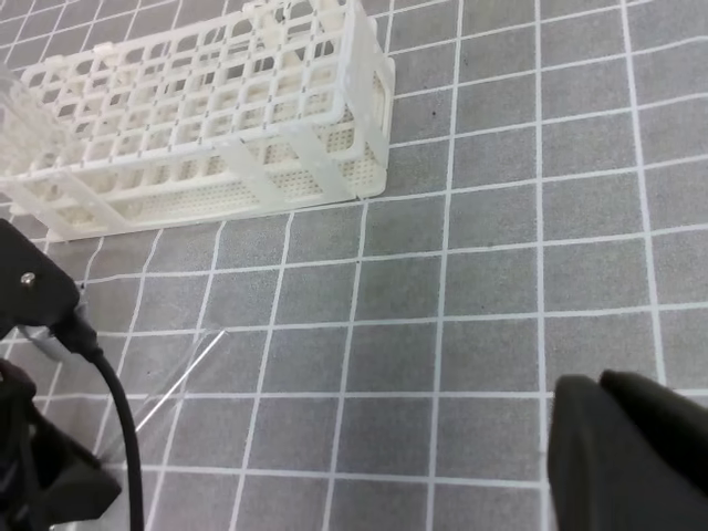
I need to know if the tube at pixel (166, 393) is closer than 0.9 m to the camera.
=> Yes
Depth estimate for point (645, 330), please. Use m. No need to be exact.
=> 0.29
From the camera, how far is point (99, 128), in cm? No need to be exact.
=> 44
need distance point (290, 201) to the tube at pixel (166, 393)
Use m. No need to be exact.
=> 0.13
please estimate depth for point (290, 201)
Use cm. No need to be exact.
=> 40
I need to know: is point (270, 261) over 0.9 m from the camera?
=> No
